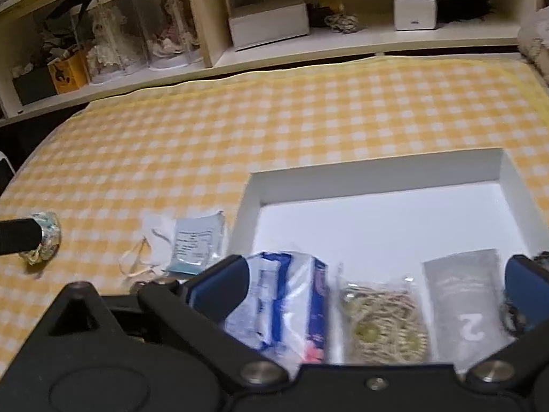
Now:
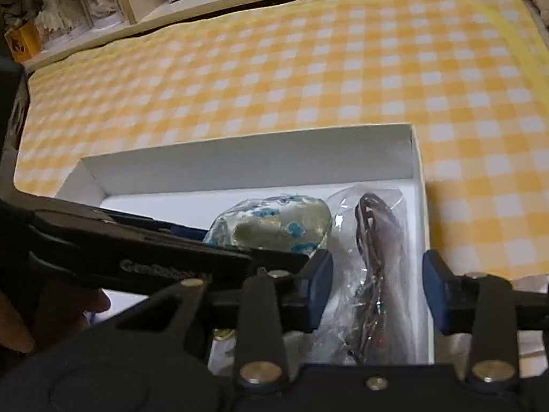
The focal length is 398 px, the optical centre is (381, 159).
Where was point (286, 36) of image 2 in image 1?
[369, 88]
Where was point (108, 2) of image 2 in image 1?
[174, 45]
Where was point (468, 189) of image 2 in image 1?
[528, 183]
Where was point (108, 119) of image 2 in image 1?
[228, 147]
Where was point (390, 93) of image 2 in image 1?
[463, 130]
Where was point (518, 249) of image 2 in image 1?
out of view
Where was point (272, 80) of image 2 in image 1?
[376, 122]
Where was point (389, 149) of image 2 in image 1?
[487, 162]
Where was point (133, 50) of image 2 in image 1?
[218, 91]
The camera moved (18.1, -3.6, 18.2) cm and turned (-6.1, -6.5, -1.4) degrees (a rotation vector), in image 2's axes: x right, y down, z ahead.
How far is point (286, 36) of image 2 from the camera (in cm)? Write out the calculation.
Match in image 1: (369, 88)
Lens distortion: too large to triangulate
Depth by eye: about 48.2 cm
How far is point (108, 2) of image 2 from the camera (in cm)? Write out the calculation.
Match in image 1: (174, 45)
Lens distortion: too large to triangulate
Depth by eye: about 61.5 cm
